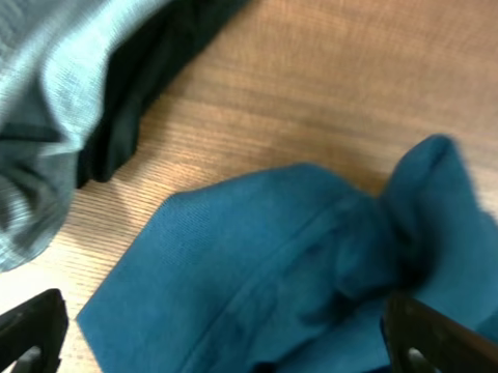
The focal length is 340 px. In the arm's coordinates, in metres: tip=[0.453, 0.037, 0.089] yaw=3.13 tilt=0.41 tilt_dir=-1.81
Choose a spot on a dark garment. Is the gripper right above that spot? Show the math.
Dark garment: pixel (266, 260)
Going straight down, the gripper lands at: (208, 238)
Error right in the picture ≈ 0.033 m
Error up in the picture ≈ -0.013 m
Picture right, in the arm's axes = (cos(yaw), sin(yaw)) = (cos(3.13), sin(3.13)) = (-1.000, 0.012)
Picture up, in the arm's axes = (-sin(yaw), cos(yaw)) = (-0.012, -1.000)
Move = error right * picture right + error up * picture up = 0.033 * (-1.000, 0.012) + (-0.013) * (-0.012, -1.000) = (-0.033, 0.013) m
Goal = tip + move = (0.453, 0.037) + (-0.033, 0.013) = (0.420, 0.050) m
Length of the move = sqrt((-0.033)^2 + 0.013^2) = 0.035 m
Lined up (within 0.02 m)? 0.035 >= 0.02, so no
